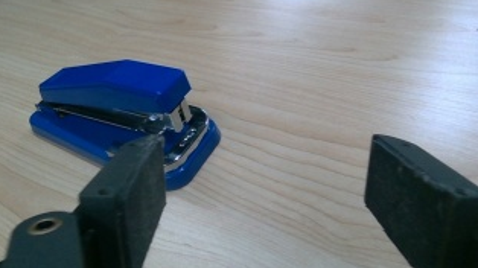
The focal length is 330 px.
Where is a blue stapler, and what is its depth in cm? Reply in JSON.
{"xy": [111, 102], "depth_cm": 18.3}
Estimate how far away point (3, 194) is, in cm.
19.8
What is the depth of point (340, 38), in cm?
28.8
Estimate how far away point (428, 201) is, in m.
0.073
